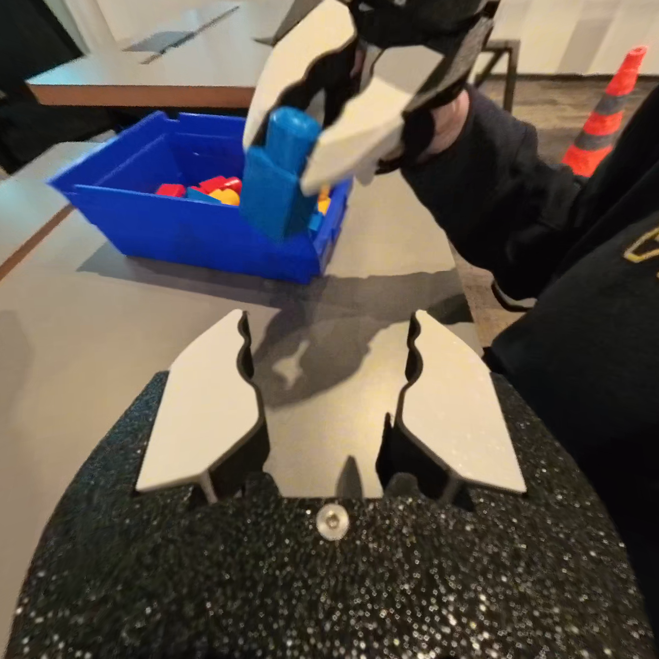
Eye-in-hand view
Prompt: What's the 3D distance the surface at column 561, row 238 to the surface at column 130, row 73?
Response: The direct distance between the surface at column 561, row 238 and the surface at column 130, row 73 works out to 81.4 centimetres.

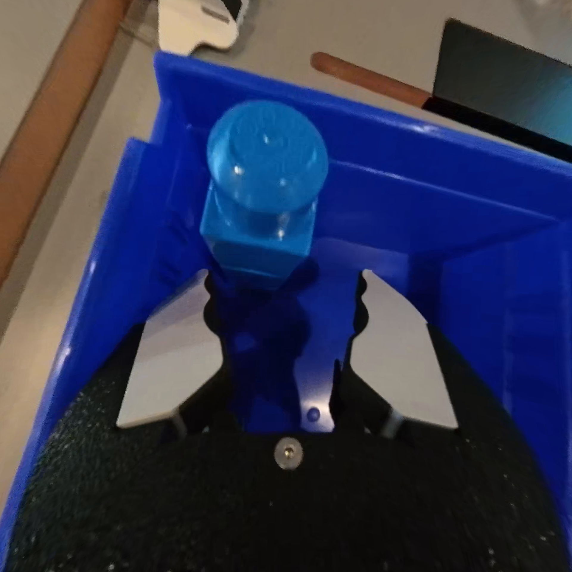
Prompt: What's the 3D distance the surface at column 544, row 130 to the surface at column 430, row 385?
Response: The direct distance between the surface at column 544, row 130 and the surface at column 430, row 385 works out to 33.0 centimetres.

